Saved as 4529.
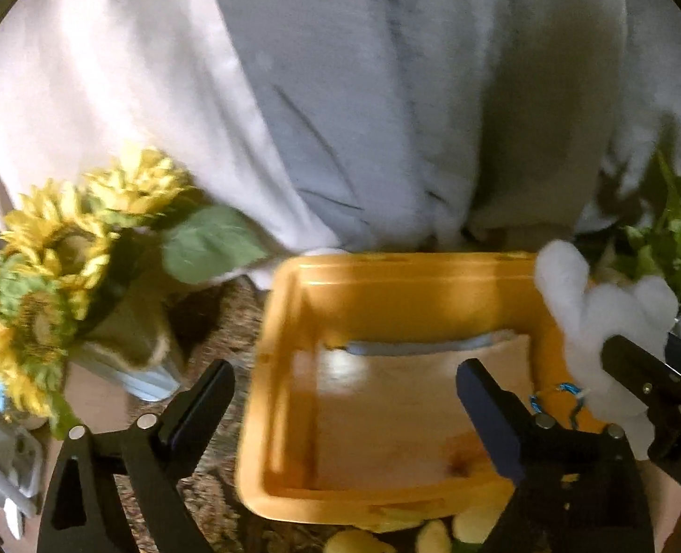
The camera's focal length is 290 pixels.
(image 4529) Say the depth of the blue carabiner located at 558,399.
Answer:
Roughly 20.6 cm.
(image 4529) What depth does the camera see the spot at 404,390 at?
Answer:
Roughly 27.4 cm.
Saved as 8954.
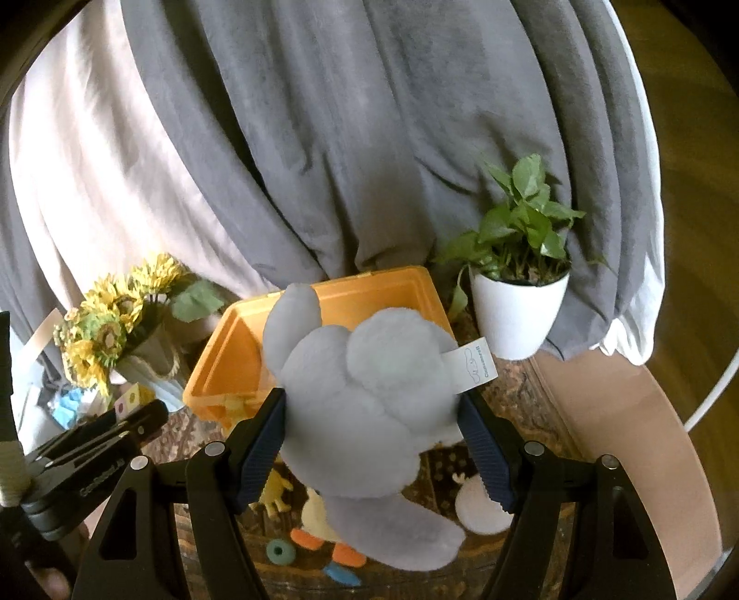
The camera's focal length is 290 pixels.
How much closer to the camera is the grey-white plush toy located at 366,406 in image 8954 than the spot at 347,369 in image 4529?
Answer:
19.6 cm.
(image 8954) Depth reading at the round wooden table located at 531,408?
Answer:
Roughly 30.2 cm.
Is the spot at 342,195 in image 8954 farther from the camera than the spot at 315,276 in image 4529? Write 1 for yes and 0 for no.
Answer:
1
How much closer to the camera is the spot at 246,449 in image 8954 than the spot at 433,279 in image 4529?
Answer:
17.4 cm.
